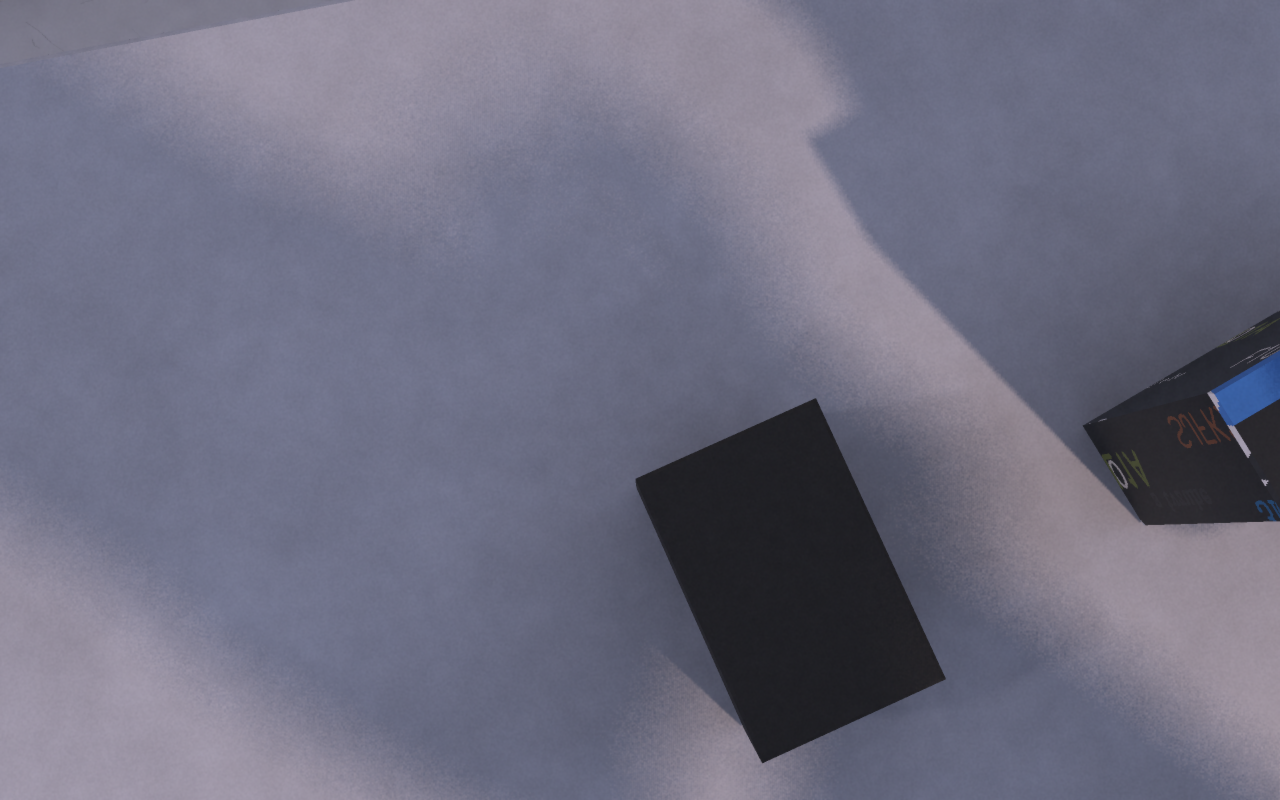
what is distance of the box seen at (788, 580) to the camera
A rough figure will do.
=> 11 inches
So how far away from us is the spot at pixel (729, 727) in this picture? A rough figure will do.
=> 13 inches
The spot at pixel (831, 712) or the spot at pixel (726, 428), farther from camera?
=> The spot at pixel (726, 428)
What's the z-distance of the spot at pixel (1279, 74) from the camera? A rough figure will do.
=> 13 inches
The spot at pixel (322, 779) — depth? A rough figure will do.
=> 13 inches
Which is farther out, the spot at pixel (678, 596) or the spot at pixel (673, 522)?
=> The spot at pixel (678, 596)
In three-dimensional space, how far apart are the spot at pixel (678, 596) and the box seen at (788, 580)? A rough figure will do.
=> 2 inches
